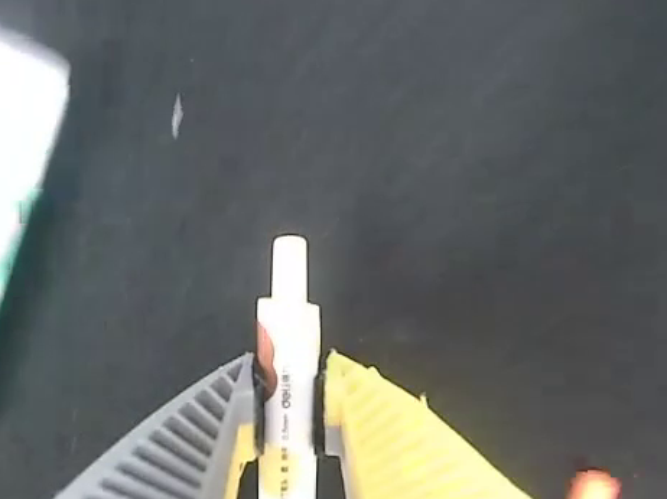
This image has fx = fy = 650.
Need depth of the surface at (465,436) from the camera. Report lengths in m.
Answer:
0.179m
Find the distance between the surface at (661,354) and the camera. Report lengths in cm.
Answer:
18.1cm
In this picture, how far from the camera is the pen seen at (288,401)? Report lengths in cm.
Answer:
13.6cm
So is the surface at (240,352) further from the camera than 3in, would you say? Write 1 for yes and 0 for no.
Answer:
1
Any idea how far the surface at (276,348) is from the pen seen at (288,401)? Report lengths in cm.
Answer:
1.2cm
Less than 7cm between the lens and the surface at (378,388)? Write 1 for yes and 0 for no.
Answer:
0
